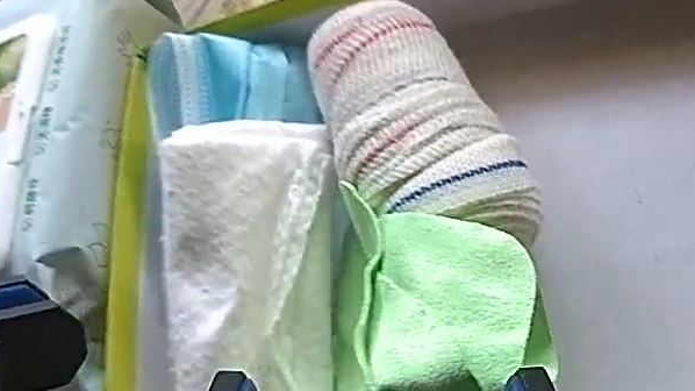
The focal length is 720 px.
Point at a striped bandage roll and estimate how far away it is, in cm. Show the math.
Position in the image: (422, 121)
Edge pixels: (355, 187), (481, 98)
Apparent size = √((481 − 355)² + (187 − 98)²) = 154 px
Actual size ≈ 4.0 cm
Distance from the camera = focal length × actual size ÷ apparent size = 720 × 4.0 ÷ 154 = 18.7 cm
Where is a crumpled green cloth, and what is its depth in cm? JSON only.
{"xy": [448, 308], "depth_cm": 14.4}
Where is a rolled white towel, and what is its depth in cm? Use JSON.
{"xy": [239, 253], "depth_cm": 18.6}
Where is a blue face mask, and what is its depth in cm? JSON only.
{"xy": [224, 91], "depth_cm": 21.5}
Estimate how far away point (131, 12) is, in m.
0.240
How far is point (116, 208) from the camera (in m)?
0.220
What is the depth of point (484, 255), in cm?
14.7
